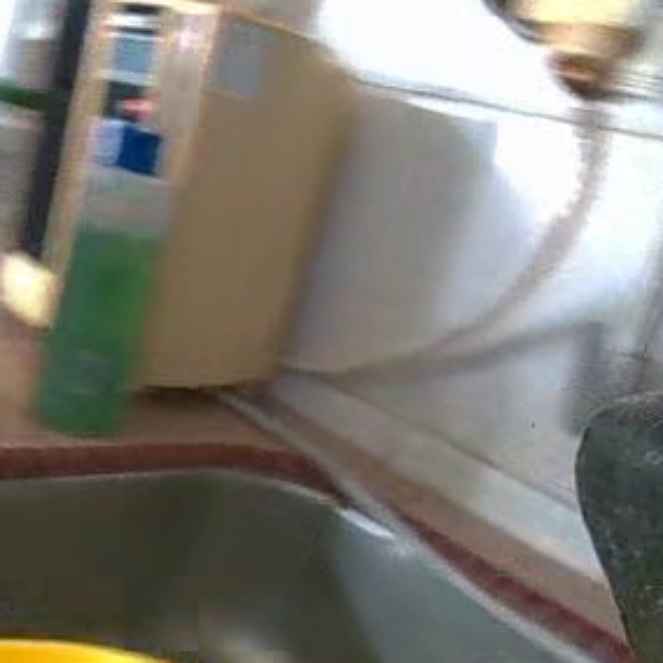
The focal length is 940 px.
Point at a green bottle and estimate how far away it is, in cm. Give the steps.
Pixel: (92, 344)
Opposite edges: (72, 433), (140, 130)
Apparent span = √((140 - 72)² + (433 - 130)²) = 311 px
True span ≈ 19.4 cm
Distance = focal length × true span / apparent span = 940 × 19.4 / 311 = 58.6 cm
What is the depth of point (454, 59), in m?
0.68
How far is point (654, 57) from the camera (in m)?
0.39
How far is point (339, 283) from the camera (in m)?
0.75
